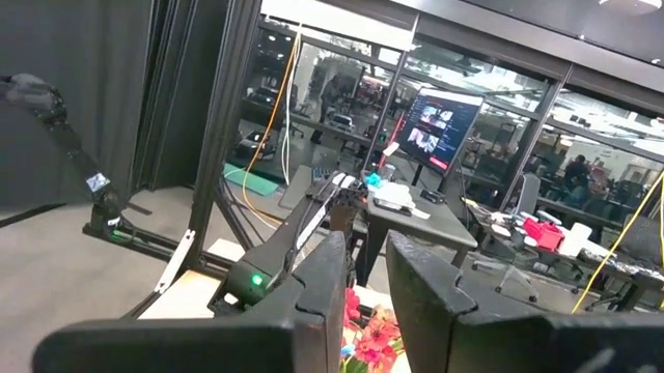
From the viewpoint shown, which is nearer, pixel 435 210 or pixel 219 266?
pixel 219 266

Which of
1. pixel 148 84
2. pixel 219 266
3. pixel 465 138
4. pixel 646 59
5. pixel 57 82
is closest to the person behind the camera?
pixel 219 266

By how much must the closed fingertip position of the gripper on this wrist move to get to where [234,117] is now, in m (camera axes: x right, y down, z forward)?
(-0.240, -0.172, 0.635)

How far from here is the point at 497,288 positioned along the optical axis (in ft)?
10.237

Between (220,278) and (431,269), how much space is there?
85.2 cm

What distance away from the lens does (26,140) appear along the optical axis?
1.910m

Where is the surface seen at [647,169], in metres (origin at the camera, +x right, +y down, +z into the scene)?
(3.163, -0.177, 3.400)

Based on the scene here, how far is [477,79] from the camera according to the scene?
346.5cm

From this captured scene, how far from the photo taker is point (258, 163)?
389.5cm

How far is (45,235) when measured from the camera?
77.14 inches

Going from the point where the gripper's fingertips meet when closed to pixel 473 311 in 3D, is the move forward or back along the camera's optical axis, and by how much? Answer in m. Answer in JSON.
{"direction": "back", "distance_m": 0.050}

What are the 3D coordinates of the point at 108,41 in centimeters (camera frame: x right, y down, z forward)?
(-141.1, -88.8, 203.5)

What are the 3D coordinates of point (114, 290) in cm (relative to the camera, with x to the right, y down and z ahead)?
(-118.3, 54.9, 175.6)

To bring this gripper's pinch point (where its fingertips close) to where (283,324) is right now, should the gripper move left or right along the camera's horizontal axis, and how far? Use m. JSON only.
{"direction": "left", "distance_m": 0.016}

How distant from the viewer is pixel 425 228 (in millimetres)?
1282

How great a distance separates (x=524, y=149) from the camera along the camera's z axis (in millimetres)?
3490

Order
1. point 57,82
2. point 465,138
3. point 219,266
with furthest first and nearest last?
1. point 57,82
2. point 465,138
3. point 219,266

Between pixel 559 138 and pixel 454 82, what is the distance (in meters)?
1.237

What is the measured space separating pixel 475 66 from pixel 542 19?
26.69 inches

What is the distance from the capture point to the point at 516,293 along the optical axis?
10.227 ft

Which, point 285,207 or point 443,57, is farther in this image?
point 443,57

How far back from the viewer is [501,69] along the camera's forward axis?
3.413 meters

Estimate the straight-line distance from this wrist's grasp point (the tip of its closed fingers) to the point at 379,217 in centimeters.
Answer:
115.9

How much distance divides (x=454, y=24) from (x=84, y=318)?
3.676 m

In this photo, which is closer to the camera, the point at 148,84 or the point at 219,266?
the point at 219,266

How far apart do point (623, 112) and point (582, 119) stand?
36.4 cm

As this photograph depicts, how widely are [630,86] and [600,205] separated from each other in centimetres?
121.1
